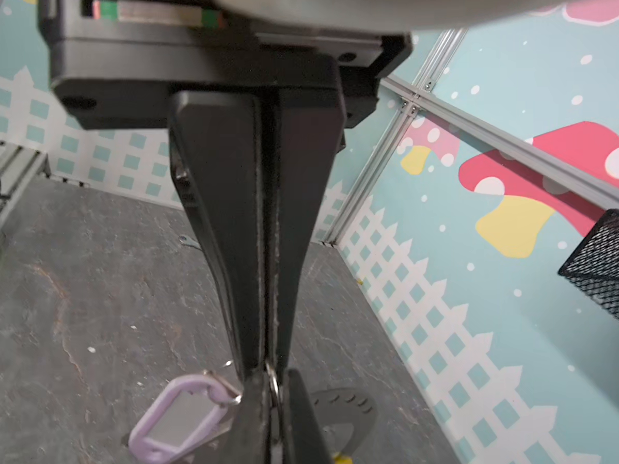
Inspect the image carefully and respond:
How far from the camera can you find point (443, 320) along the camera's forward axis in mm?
715

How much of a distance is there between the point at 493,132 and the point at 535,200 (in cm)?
13.4

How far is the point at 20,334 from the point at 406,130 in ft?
2.754

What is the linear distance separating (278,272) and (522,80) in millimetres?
754

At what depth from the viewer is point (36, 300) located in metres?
0.424

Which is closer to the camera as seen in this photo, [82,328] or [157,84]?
[157,84]

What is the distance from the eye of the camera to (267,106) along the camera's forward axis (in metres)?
0.096

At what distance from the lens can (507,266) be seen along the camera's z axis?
63.9 centimetres

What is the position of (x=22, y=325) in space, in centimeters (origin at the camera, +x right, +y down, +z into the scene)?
(-34.3, 10.4, 39.4)

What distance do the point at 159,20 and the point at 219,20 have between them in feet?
0.049

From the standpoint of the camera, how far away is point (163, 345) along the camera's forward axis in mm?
475

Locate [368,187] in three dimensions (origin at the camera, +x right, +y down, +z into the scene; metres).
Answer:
(0.155, -0.116, 0.951)

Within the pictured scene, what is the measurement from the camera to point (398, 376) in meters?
0.685

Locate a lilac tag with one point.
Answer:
(181, 417)

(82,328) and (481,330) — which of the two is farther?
(481,330)

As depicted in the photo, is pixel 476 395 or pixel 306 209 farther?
pixel 476 395

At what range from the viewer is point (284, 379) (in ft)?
0.315

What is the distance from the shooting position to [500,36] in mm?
720
